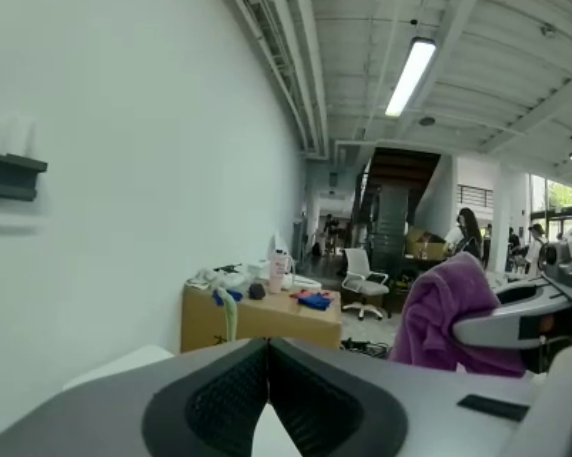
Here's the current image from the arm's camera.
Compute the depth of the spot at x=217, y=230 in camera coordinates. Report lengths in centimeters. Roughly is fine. The spot at x=217, y=230 sits about 127 cm away.
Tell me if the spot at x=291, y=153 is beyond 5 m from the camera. no
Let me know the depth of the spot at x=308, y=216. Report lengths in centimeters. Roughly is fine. The spot at x=308, y=216 sits about 402 cm away.
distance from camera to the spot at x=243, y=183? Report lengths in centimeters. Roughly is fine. Somewhere near 155 cm.
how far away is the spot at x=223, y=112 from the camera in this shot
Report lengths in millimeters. Estimated at 1164 mm.
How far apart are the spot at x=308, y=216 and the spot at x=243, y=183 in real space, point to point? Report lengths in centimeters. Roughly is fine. About 258 cm, straight-line.
